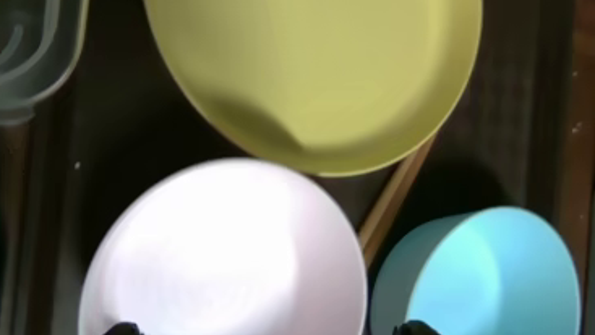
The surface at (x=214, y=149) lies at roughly twenty-five centimetres from the camera.
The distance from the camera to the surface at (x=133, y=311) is twenty-three centimetres.
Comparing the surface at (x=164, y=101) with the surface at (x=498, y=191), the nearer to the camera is the surface at (x=164, y=101).
